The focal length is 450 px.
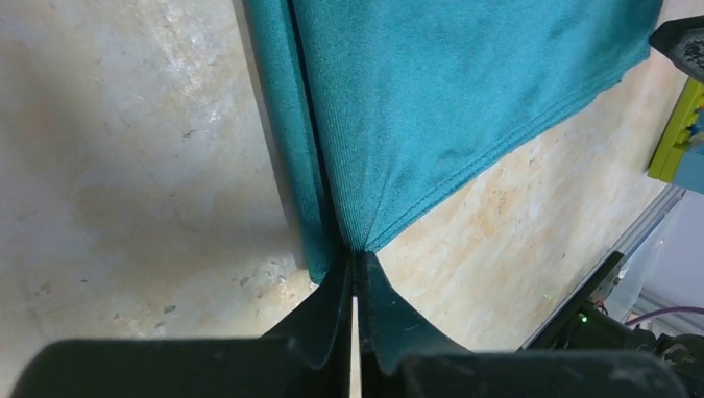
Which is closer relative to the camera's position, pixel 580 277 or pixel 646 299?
pixel 580 277

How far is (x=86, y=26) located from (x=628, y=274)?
653mm

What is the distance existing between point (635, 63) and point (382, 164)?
0.646ft

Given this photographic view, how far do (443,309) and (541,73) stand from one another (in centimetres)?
13.0

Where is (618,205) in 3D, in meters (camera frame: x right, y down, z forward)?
(0.243, 0.006, 0.404)

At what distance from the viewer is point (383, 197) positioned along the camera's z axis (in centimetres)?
15.4

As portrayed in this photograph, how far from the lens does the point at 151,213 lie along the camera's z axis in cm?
10.6

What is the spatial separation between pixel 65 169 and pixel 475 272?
0.688ft

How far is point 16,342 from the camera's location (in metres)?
0.098

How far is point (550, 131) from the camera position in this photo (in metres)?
0.235

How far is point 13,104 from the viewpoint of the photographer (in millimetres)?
79

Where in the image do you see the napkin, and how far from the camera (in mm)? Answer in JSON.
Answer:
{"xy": [450, 69], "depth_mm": 153}

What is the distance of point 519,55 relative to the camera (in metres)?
0.177

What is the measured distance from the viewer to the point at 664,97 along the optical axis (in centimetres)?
35.0

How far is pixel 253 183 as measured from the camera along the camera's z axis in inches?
4.79

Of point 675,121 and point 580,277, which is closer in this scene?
point 675,121

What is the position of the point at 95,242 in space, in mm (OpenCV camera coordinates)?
(-57, 10, 100)
